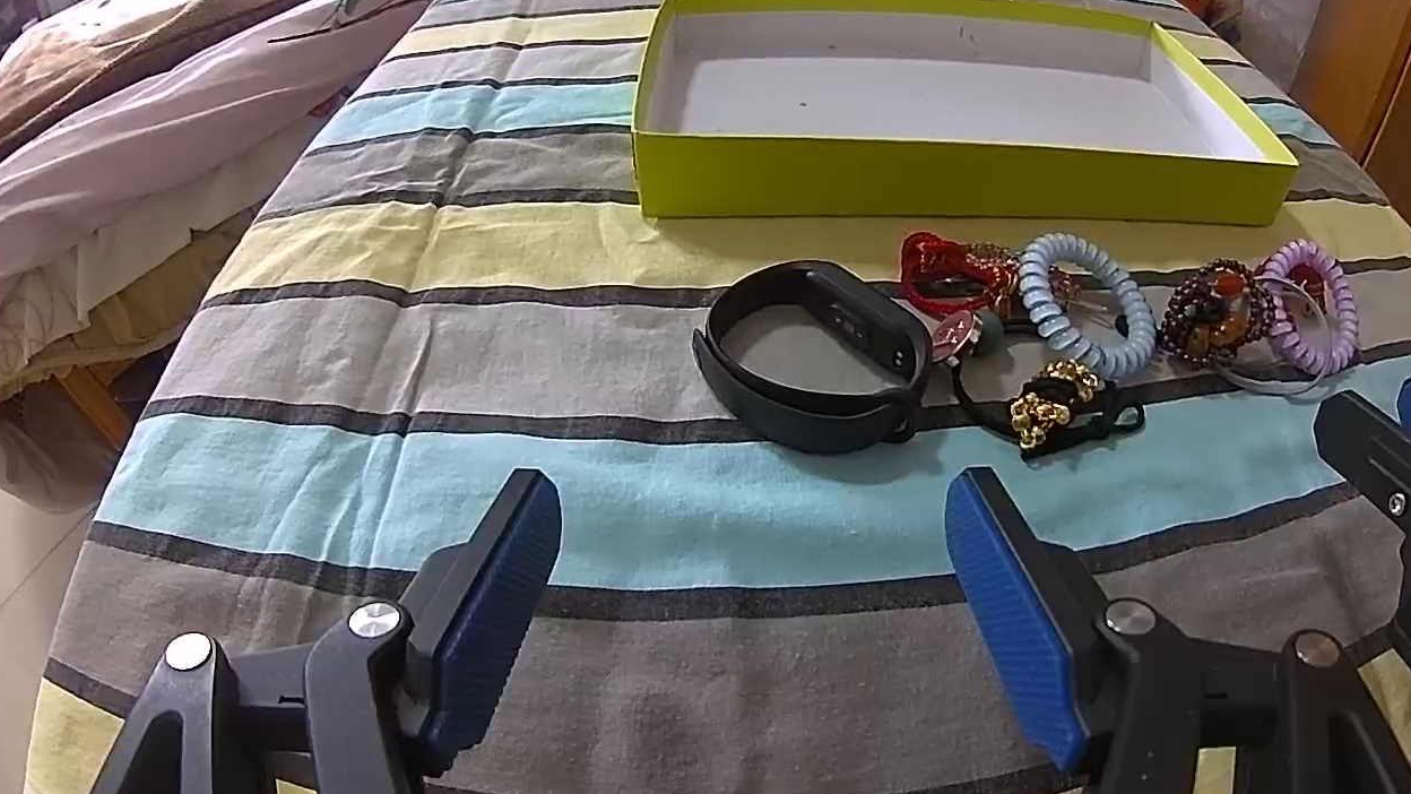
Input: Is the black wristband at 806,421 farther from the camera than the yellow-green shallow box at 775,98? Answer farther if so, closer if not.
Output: closer
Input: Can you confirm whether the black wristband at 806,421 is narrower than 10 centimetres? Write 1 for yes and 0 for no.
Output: 1
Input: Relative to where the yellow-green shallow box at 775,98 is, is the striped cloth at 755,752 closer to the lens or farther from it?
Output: closer
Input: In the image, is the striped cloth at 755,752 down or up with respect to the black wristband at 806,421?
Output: down
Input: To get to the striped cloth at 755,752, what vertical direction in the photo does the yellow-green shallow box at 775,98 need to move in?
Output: down
